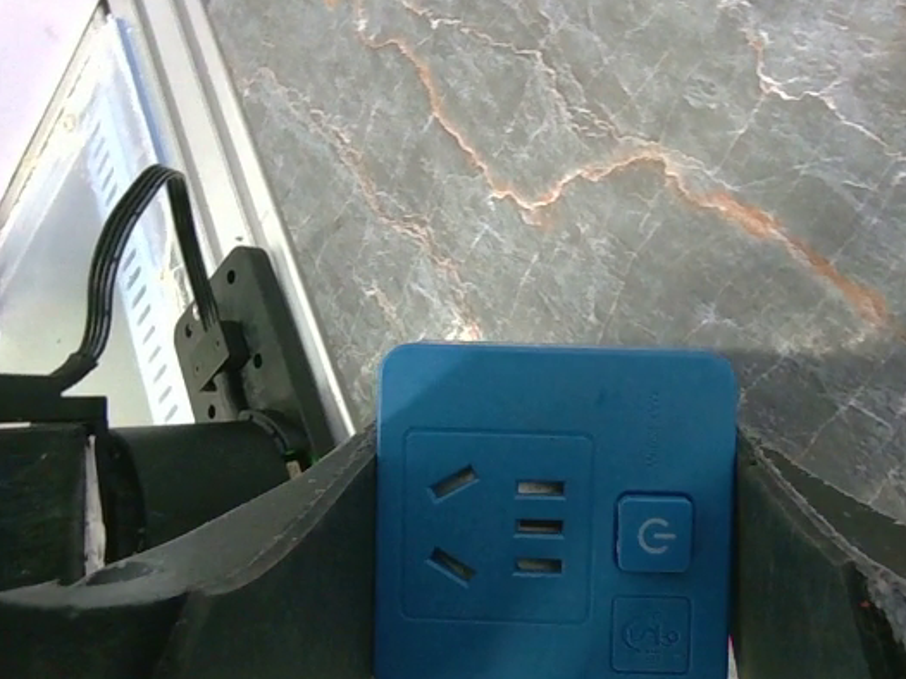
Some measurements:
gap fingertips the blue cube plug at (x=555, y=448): 0.030 metres
